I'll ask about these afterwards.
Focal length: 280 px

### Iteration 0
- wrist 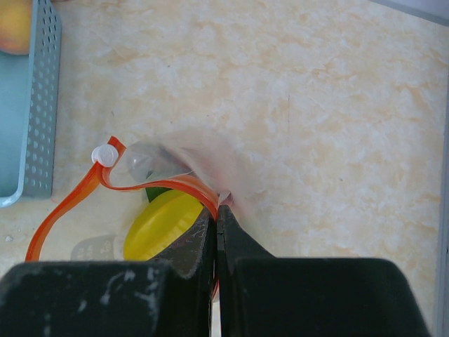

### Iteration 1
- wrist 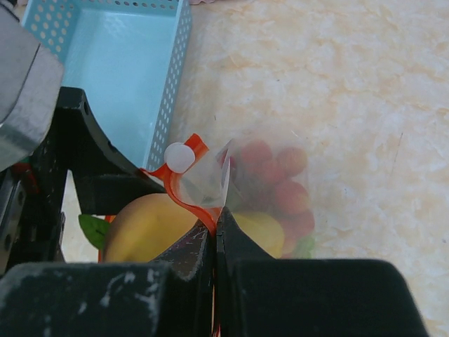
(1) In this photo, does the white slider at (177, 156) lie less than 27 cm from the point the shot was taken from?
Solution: Yes.
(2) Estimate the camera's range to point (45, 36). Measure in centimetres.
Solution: 39.5
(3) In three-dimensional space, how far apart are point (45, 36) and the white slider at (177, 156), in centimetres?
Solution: 38.5
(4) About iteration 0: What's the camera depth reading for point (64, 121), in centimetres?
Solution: 37.9
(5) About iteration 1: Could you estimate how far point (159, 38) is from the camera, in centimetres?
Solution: 43.3
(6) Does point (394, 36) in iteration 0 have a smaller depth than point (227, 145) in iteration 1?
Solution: No.
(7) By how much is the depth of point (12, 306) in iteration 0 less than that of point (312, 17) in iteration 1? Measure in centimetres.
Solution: 39.7
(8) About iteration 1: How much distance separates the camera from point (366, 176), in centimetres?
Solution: 37.9
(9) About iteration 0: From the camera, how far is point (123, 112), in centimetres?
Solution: 39.3
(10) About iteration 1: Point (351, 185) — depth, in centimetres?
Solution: 37.8
